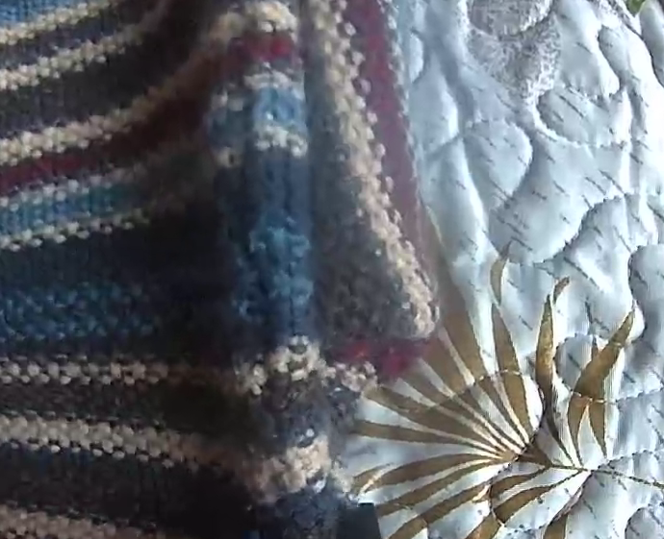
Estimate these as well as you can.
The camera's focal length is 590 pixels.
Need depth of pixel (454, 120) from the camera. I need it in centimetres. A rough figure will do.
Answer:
15 cm
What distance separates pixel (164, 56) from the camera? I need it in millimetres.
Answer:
134 mm
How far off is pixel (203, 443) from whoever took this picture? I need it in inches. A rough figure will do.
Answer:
5 in
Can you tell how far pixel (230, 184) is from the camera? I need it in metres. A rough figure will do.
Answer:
0.11 m
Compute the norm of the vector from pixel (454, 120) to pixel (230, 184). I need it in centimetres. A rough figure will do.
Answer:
7 cm
